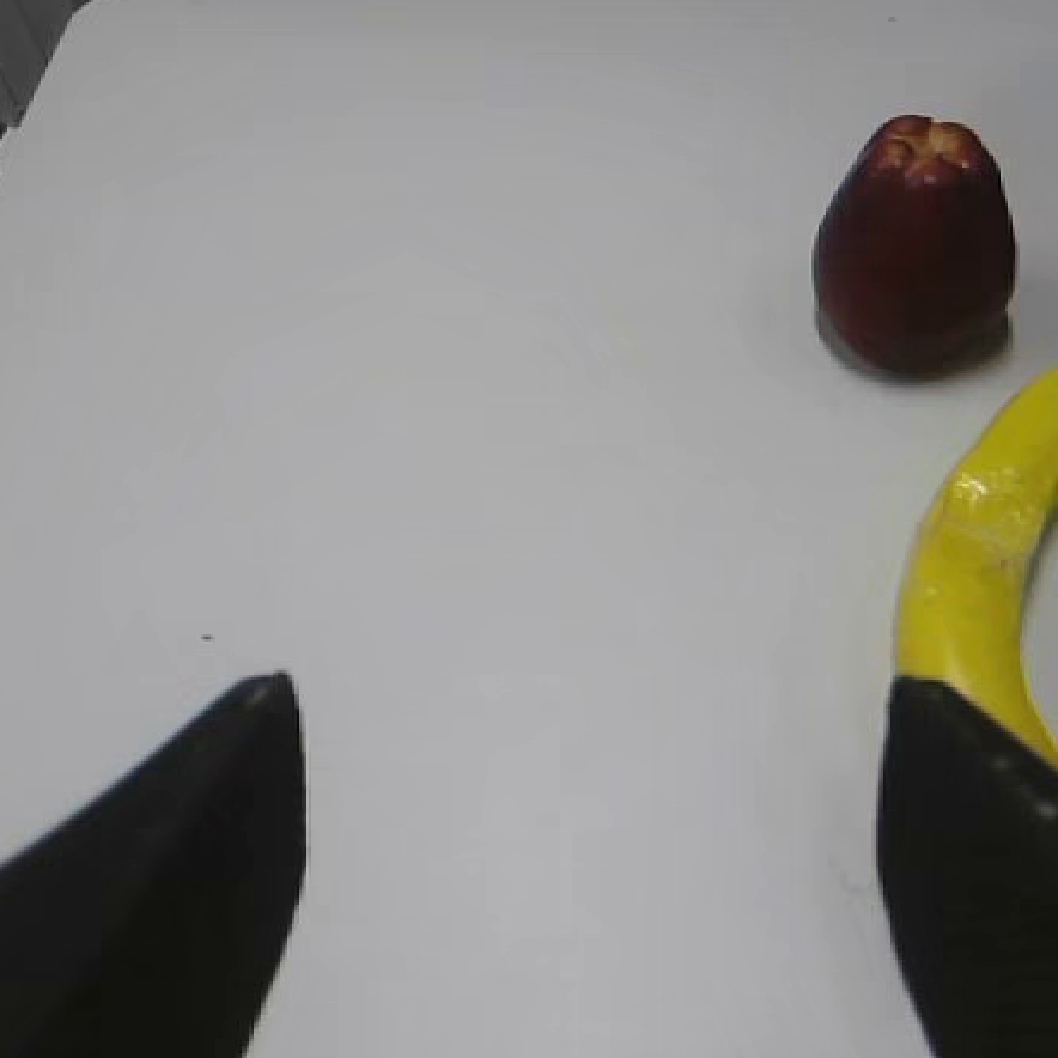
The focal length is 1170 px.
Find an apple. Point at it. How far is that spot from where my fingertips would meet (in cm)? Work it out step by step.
Where the fingertips would meet: at (588, 768), depth ≈ 12.0 cm
Apple: at (915, 242), depth ≈ 40.6 cm
Forward = object depth - fingertip depth = 40.6 - 12.0 = 28.6 cm
Right of the fingertips ≈ 11.8 cm
Down from the fingertips ≈ -10.4 cm
Distance = √(forward² + right² + down²) = √(28.6² + 11.8² + (-10.4)²) = 32.6 cm
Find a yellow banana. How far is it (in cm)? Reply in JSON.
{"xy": [992, 546], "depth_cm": 35.0}
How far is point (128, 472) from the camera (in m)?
0.433
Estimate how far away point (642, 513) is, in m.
0.405
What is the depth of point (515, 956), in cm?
31.4
